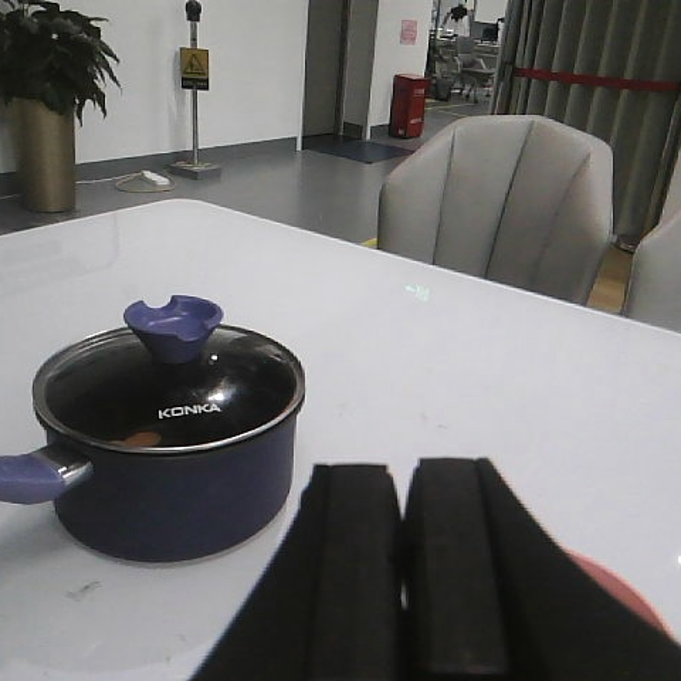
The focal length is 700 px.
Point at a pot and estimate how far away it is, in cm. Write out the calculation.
Position in the image: (168, 412)
Opposite edges: (92, 548), (159, 308)
Span in pixels = √((159 − 92)² + (548 − 308)²) = 249 px
Physical span ≈ 15.3 cm
Distance from the camera = focal length × physical span ÷ span in pixels = 700 × 15.3 ÷ 249 = 43.0 cm
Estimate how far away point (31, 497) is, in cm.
38.0
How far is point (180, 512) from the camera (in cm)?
41.1
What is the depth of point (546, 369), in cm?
75.1
